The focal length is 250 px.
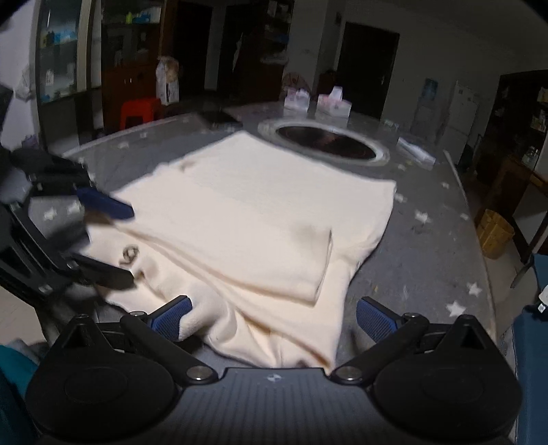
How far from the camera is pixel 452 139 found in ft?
10.91

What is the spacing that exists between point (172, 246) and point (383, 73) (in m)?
5.10

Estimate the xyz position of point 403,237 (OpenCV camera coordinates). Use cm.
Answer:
(15.4, 0.0, 27.6)

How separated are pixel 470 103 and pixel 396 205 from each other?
14.834 feet

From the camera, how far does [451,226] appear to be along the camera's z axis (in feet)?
1.05

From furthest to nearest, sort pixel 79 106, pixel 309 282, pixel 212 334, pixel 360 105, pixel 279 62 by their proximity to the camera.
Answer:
1. pixel 360 105
2. pixel 279 62
3. pixel 79 106
4. pixel 309 282
5. pixel 212 334

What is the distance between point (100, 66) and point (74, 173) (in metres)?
2.08

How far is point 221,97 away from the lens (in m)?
4.12

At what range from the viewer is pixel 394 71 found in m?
3.56

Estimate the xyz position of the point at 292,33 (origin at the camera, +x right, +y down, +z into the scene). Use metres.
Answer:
(0.323, -3.479, 3.309)

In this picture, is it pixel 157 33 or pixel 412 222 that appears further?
pixel 157 33

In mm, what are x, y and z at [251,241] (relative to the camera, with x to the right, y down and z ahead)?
(-19, 4, 219)

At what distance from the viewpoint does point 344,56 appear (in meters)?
3.80

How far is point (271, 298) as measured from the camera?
17.4 cm

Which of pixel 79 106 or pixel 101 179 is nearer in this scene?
pixel 101 179

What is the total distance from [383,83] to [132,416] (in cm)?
518.8

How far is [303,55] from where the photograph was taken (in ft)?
11.47

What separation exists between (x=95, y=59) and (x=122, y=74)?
38.4cm

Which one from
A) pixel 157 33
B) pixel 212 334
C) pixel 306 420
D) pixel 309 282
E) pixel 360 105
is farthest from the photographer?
pixel 360 105

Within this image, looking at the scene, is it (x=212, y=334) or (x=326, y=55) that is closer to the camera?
(x=212, y=334)

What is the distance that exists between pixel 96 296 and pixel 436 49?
5308 millimetres

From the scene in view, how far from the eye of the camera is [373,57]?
3610 mm

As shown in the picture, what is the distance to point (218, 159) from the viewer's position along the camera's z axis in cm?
35.2
